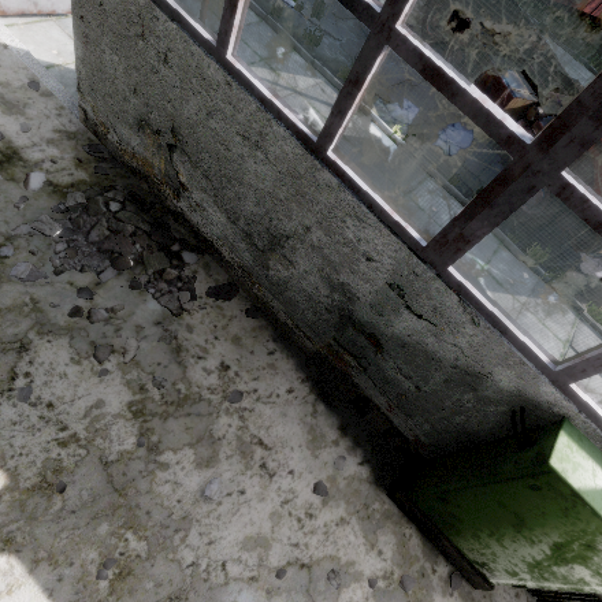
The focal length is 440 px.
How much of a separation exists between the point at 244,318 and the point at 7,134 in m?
3.90

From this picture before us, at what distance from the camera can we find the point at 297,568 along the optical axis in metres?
4.75

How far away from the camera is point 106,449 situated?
466 cm

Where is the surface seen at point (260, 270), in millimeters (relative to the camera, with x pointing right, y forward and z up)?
(-471, 5354, 399)

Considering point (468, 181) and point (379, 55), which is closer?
point (379, 55)

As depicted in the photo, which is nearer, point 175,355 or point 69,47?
point 175,355

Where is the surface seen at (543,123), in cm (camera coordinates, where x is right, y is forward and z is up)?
(510, 850, 373)

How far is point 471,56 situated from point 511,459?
9577mm

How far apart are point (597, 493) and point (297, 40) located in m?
9.67

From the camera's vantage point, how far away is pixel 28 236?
532 cm

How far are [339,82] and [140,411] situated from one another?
7.41 m

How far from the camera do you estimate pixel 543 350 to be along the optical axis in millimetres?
3483

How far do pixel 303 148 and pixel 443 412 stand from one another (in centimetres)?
301

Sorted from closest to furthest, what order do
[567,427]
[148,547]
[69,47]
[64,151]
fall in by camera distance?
[567,427], [148,547], [64,151], [69,47]

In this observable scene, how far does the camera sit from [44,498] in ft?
14.3

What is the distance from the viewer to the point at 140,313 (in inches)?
211

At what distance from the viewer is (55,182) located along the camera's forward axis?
5.73 metres

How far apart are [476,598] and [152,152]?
6497 millimetres

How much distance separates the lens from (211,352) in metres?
5.43

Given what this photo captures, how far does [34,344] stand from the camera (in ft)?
15.9

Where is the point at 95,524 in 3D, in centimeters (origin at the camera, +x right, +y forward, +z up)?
(-186, 438, -201)

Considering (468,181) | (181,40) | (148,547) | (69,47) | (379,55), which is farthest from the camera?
(468,181)

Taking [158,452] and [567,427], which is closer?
[567,427]
